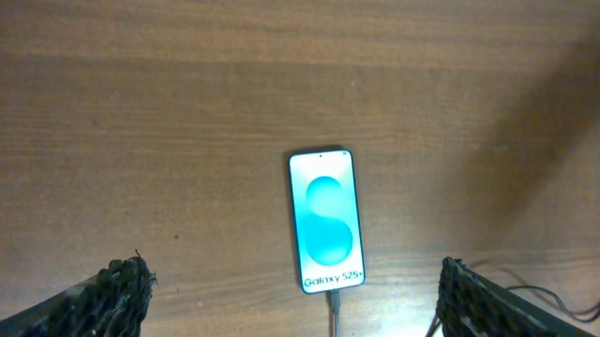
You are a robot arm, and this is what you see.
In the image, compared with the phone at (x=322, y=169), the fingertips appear lower.
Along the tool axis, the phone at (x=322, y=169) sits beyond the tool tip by 24cm.
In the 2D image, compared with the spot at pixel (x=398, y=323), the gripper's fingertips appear higher.
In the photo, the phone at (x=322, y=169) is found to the right of the gripper.
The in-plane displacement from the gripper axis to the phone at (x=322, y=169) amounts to 2cm right and 8cm down.
